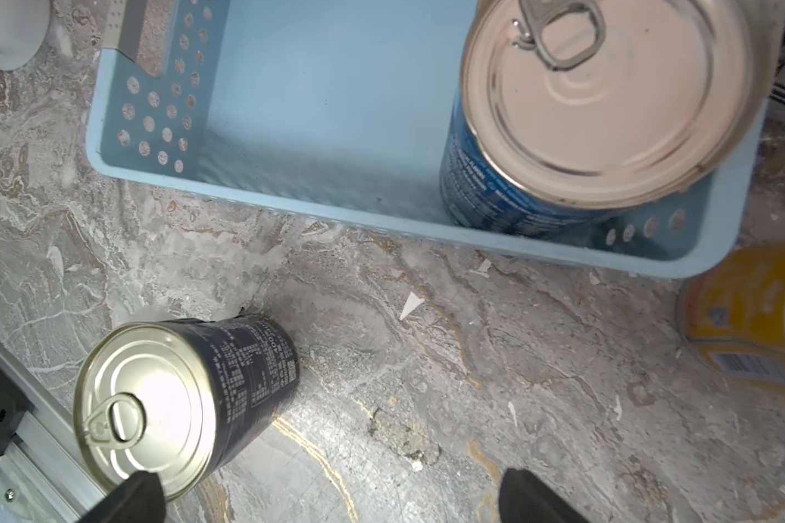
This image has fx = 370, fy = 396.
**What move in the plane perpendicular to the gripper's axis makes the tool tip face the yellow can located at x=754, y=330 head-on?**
172 mm to the right and 1 mm up

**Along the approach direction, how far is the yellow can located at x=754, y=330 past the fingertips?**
68 mm

